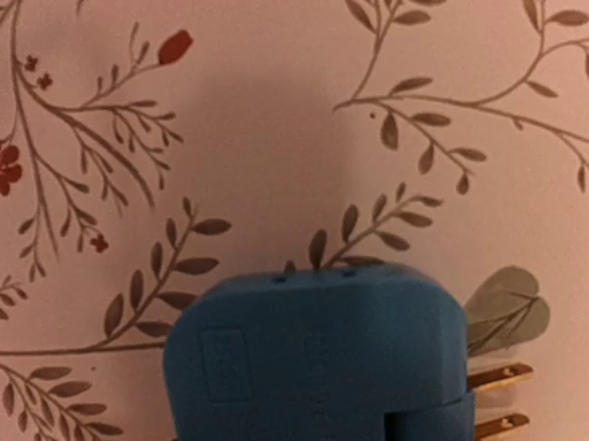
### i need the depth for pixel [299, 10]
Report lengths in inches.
3.5 inches

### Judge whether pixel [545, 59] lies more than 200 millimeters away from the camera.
no

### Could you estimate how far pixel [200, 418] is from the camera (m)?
0.078 meters

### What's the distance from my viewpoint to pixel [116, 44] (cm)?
9.1 centimeters

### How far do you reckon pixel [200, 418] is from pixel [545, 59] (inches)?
4.0 inches

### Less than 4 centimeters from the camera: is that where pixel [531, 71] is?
no

